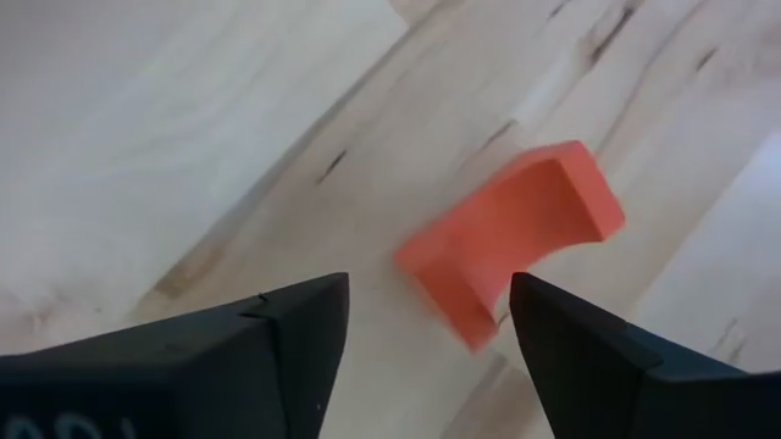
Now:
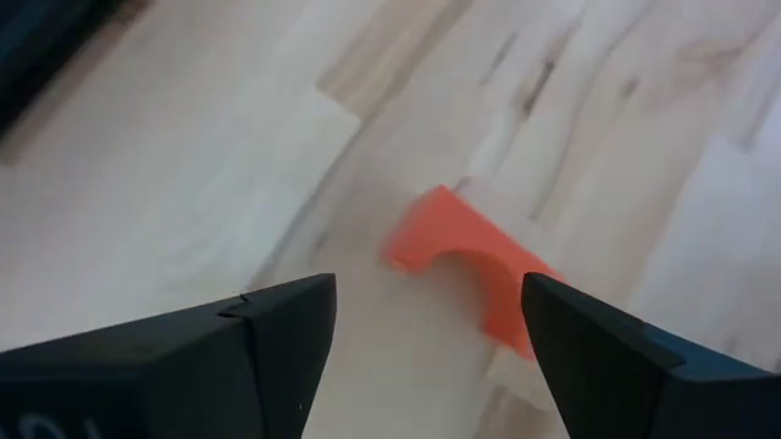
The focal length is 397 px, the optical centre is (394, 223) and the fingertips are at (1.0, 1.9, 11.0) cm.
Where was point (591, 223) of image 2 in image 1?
[630, 200]
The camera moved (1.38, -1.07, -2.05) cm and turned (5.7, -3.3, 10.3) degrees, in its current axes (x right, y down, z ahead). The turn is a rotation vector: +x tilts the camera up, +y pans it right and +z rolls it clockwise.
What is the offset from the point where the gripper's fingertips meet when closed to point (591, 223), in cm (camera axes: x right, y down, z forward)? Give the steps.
Match in image 1: (630, 200)
Lens distortion: small
Corrected for the turn = (630, 200) rotated by (-5.7, 3.3, -10.3) degrees = (656, 194)
Parallax in x = 656 - 591 = 65 px
Pixels from centre = 656 - 394 = 262 px
Depth = (focal length × move right - pixels from centre × move ahead) / parallax = (397 × 1.38 - 262 × (-2.05)) / 65 = (547.86 - (-537.1)) / 65 = 1084.96 / 65 = 16.7 cm
Right of the camera = (x - centre x) × depth / focal length = (591 - 394) × 16.7 / 397 = 8.3 cm
Down from the camera = (y - centre y) × depth / focal length = (223 - 223) × 16.7 / 397 = 0.0 cm
From the fingertips = (right, down, depth) - fingertips = (8.3, 0.0, 16.7) - (1.0, 1.9, 11.0) = (7.3, -1.9, 5.7) cm
Between the fingers? no
